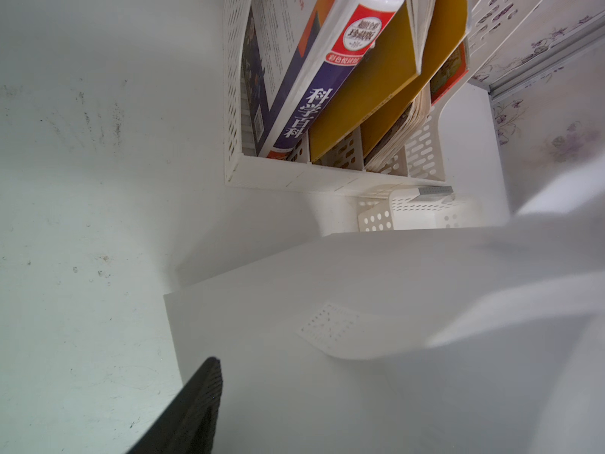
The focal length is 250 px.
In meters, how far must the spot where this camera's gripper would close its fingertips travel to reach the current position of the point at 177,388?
0.259

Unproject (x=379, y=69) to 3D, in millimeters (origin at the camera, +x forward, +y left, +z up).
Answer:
(197, -59, 114)

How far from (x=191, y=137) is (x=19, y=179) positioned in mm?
174

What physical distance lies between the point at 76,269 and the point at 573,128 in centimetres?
99.0

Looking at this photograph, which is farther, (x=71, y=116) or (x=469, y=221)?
(x=469, y=221)

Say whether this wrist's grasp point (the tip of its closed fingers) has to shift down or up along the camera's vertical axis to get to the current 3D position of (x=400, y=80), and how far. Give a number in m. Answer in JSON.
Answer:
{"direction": "up", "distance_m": 0.145}

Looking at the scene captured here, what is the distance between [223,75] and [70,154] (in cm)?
21.1

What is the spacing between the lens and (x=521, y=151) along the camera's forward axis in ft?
2.333

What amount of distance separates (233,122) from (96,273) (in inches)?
8.37

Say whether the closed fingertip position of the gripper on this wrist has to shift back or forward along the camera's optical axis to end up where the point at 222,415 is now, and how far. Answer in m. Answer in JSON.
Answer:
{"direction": "back", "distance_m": 0.019}

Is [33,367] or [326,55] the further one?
[33,367]

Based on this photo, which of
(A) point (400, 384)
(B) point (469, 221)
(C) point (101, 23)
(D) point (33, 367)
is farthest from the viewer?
(B) point (469, 221)

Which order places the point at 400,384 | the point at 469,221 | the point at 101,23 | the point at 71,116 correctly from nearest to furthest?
the point at 400,384
the point at 71,116
the point at 101,23
the point at 469,221

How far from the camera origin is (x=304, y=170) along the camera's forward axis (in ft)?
0.994

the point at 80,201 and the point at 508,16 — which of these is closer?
the point at 80,201

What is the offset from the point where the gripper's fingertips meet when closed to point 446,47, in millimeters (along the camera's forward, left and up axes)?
(89, -106, 170)

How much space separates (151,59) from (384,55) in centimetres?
29.9

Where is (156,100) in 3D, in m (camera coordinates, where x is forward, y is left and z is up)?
(0.316, 0.186, 0.150)

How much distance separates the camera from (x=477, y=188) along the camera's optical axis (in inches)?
23.61

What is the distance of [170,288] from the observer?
0.292m

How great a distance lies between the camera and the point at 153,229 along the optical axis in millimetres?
293

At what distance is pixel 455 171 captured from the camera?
1.876ft

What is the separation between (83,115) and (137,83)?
0.234 ft

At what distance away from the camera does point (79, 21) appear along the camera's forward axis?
0.958 ft

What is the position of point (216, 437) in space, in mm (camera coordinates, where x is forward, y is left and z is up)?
(91, 31, -71)

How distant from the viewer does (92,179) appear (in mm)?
274

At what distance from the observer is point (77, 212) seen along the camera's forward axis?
0.264 m
